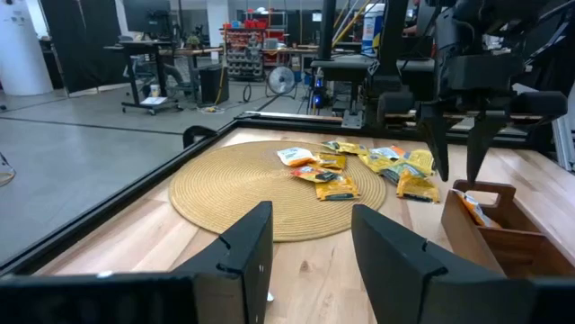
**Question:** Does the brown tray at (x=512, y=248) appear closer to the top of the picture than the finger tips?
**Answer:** No.

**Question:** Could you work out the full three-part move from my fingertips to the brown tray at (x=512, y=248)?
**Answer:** Right: 0.233 metres / down: 0.138 metres / forward: 0.169 metres.

